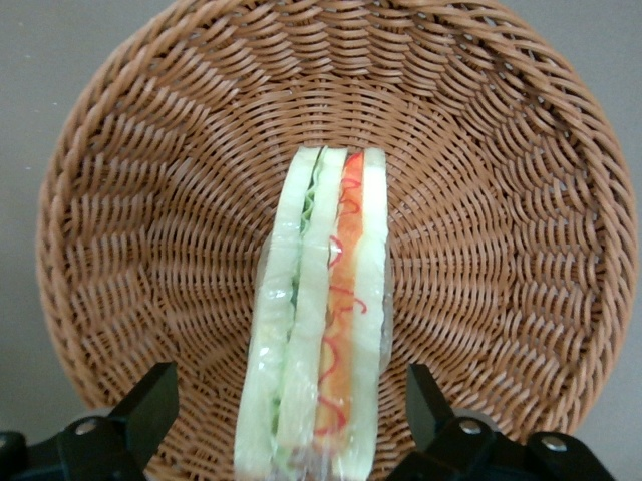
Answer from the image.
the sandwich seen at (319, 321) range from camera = 15 centimeters
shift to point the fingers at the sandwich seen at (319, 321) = Right by 1 centimeter and up by 3 centimeters
